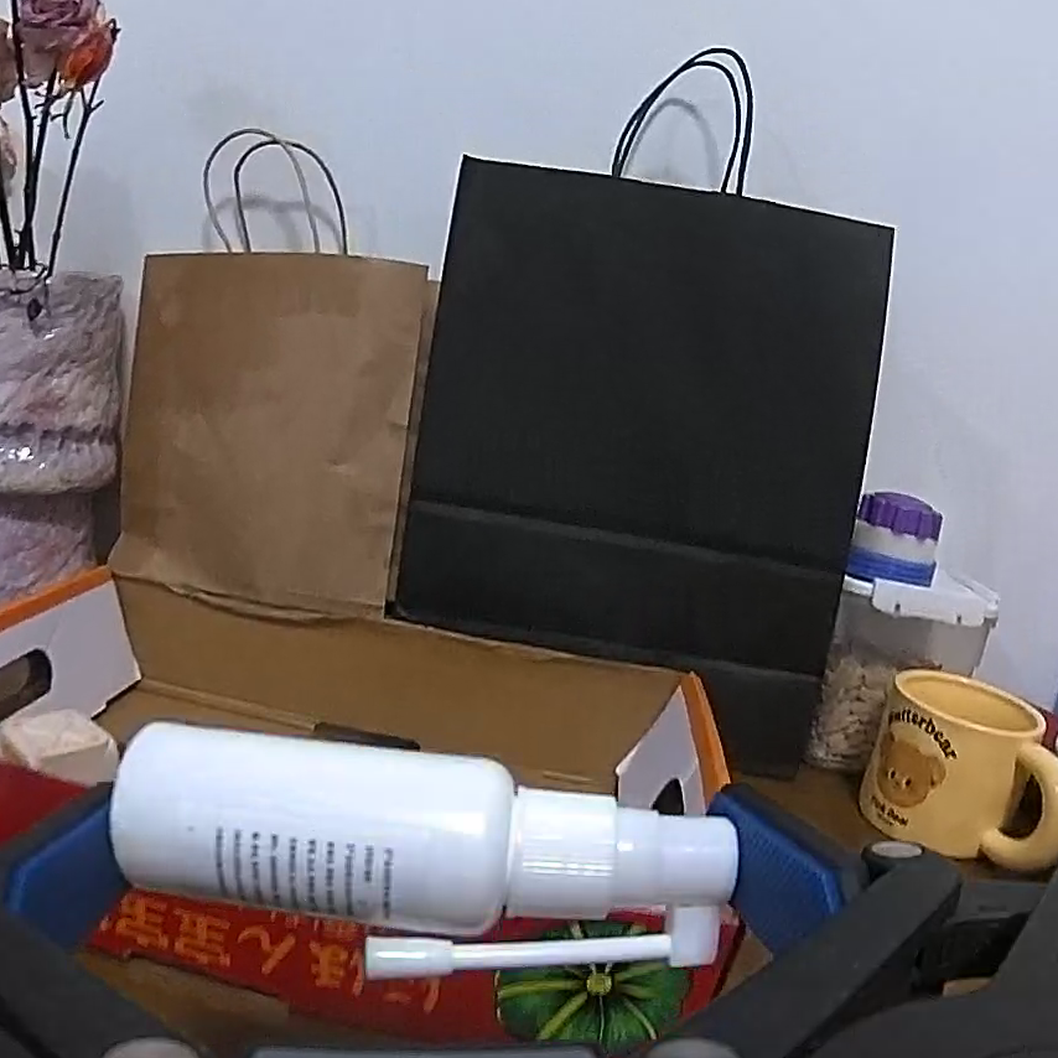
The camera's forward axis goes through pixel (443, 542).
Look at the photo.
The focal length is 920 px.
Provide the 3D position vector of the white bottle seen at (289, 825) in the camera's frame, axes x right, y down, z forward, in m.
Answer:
(-0.019, 0.034, 0.122)
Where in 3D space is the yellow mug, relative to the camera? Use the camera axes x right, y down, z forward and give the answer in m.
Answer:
(0.280, 0.093, 0.423)
